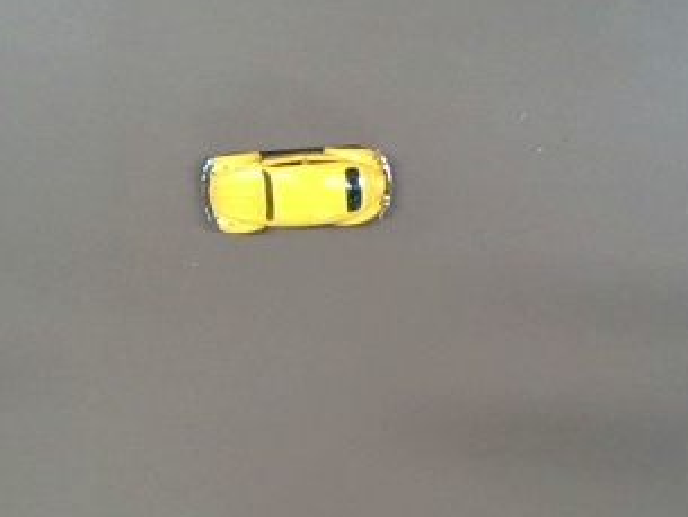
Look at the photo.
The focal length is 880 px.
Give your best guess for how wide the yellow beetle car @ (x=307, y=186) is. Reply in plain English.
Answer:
Something like 0.047 m.
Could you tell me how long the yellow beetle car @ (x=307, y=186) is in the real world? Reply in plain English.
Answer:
0.112 m or so.
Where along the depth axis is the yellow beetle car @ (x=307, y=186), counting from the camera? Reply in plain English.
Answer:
Looks like 0.499 m.
